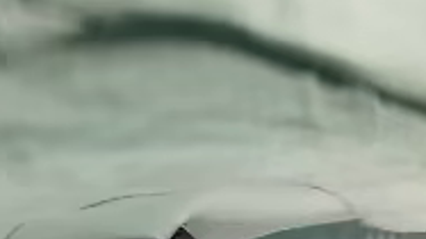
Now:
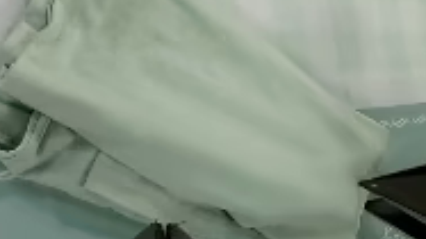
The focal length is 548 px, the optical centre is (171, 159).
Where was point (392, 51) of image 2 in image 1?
out of view
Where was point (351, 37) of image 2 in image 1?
out of view
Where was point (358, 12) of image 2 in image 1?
out of view
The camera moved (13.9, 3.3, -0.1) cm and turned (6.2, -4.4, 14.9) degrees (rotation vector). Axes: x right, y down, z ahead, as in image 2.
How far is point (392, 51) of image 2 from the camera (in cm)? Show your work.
Match in image 1: out of view, so can't triangulate
Depth by eye ≈ 56.5 cm
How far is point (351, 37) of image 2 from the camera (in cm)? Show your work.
Match in image 1: out of view, so can't triangulate
Depth by eye ≈ 53.2 cm
